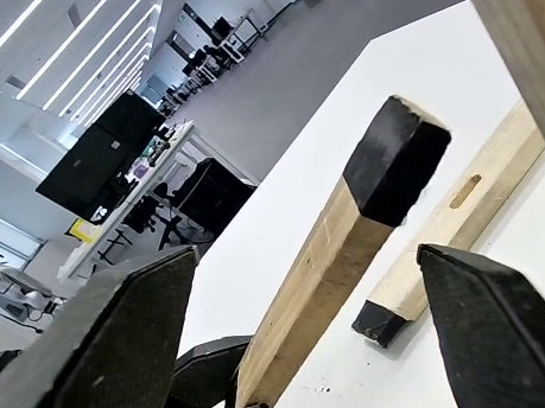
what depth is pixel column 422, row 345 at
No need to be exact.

23 cm

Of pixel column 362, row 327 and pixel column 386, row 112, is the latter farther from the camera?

no

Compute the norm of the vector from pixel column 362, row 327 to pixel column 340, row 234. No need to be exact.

18 cm

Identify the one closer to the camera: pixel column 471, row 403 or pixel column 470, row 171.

pixel column 471, row 403

